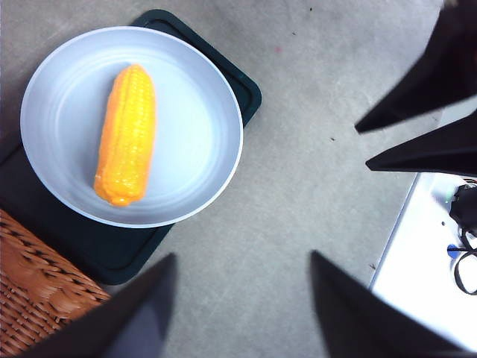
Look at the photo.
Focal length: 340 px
Which has more distance from the camera: the plate at (199,132) or the brown wicker basket at (47,292)?
The plate
Can you estimate how wide the plate at (199,132) actually is?
Around 7.9 inches
